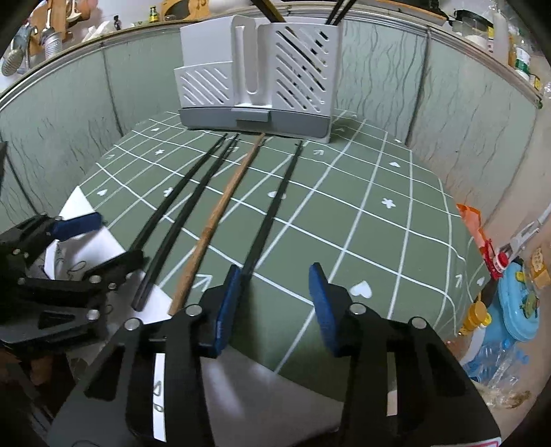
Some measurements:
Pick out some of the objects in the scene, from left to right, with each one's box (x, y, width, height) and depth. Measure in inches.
- brown wooden chopstick: [168, 133, 98, 183], 5.2 in
- white plastic utensil holder: [175, 15, 167, 126], 9.1 in

